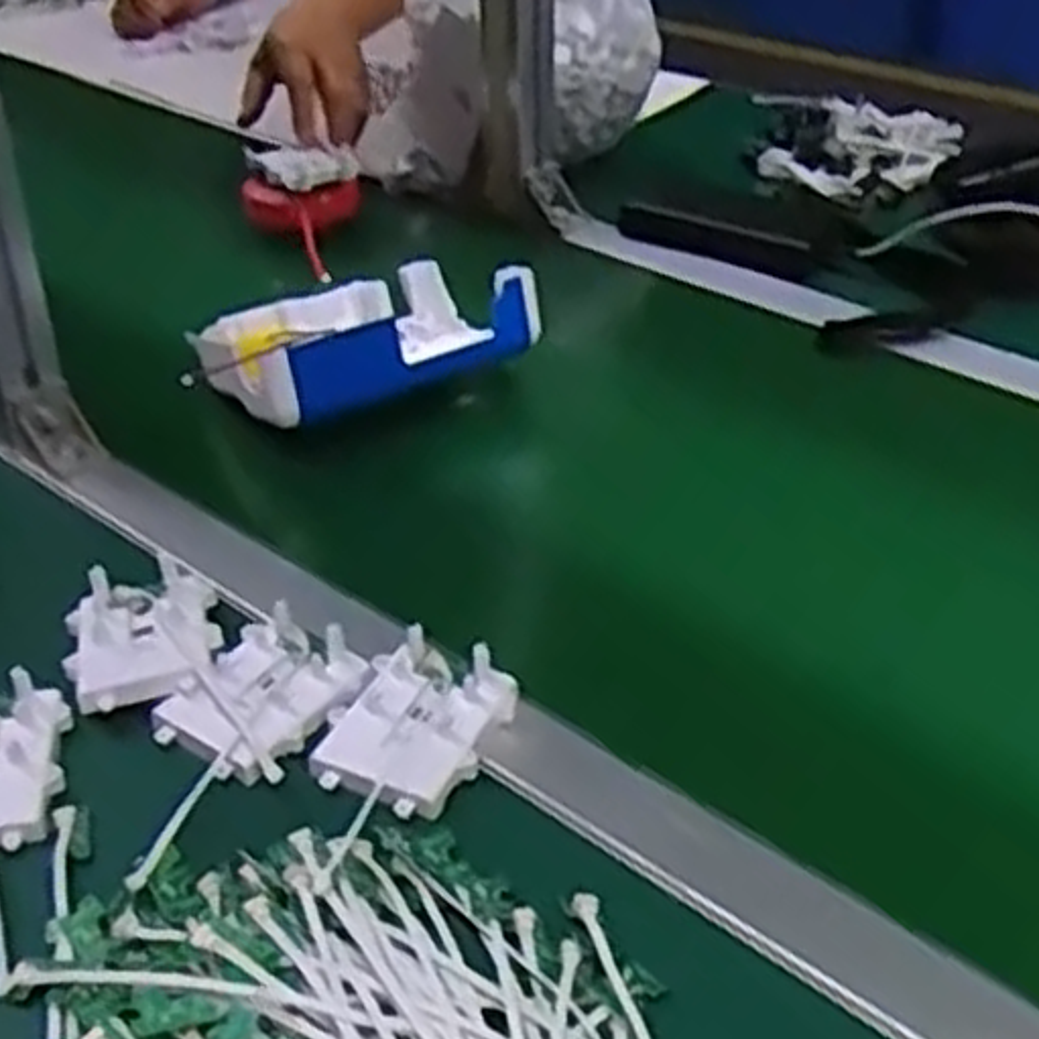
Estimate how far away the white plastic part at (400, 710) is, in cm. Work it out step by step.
Endpoints: (483, 643), (379, 799)
Real span ≈ 8.3 cm
Span in pixels = sqrt((483 - 379)^2 + (799 - 643)^2) = 187 px
Focal length ≈ 1370 px
Depth = focal length * real span / span in pixels = 1370 * 8.3 / 187 = 60.8 cm
